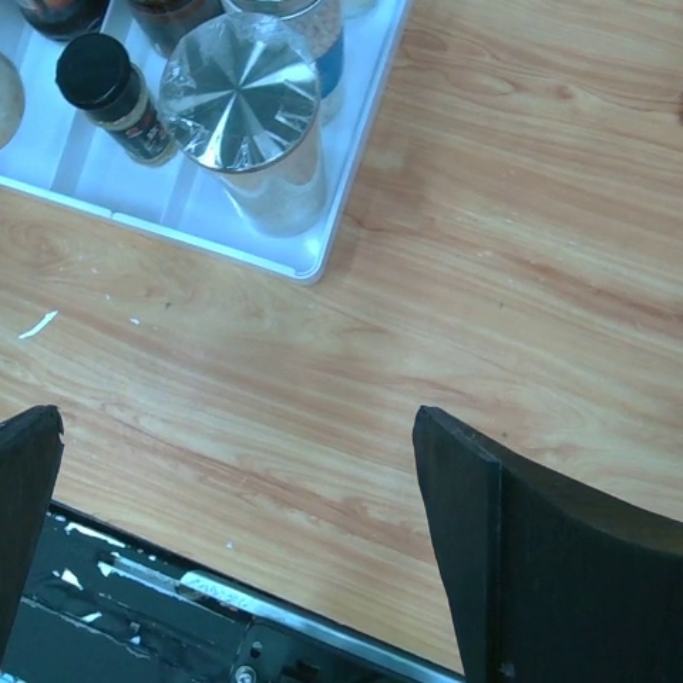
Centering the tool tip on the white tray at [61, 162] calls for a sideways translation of 12.7 cm left.
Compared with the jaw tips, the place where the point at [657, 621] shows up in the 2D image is lower.
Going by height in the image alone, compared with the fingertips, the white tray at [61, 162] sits higher.
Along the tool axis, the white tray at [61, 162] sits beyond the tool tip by 27.1 cm.
